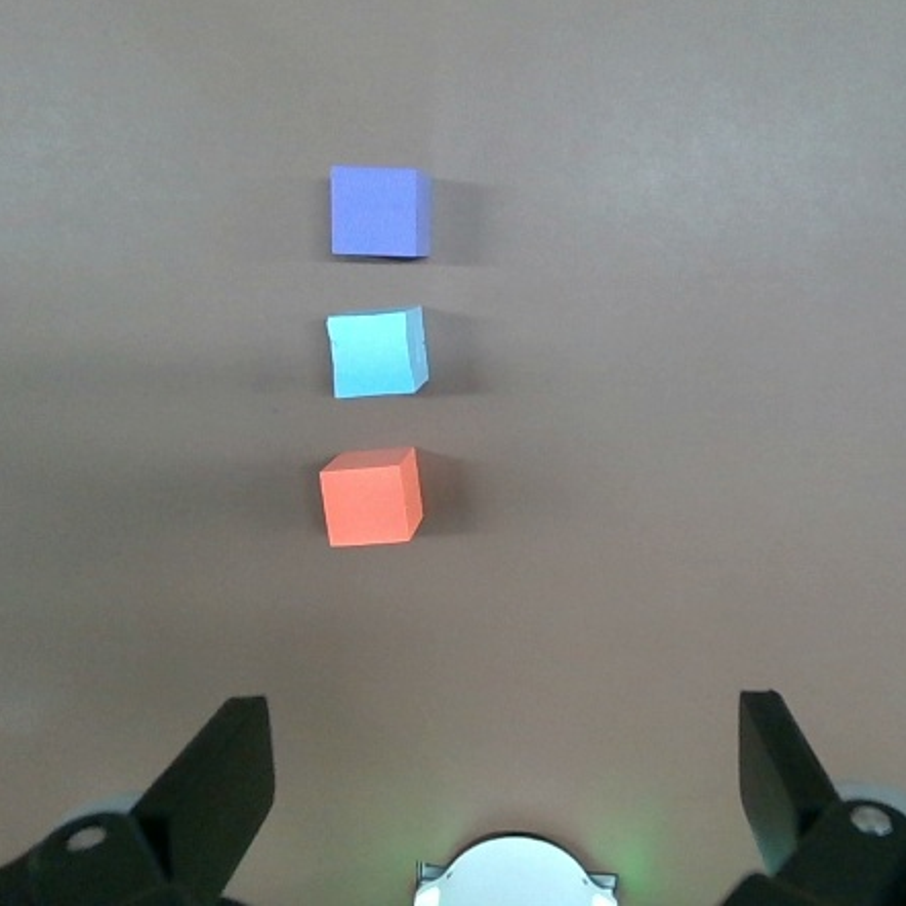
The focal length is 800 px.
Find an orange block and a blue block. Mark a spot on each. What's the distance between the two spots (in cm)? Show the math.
Orange block: pixel (369, 486), depth ≈ 59.8 cm
Blue block: pixel (378, 203), depth ≈ 55.0 cm
Difference in the image plane ≈ 20.1 cm
Depth difference = 59.8 - 55.0 = 4.8 cm
Total distance = √(difference in the image plane² + depth difference²) = √(20.1² + 4.8²) = 20.7 cm
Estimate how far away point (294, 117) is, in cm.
60.1
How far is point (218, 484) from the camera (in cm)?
66.3
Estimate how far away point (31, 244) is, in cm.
62.2
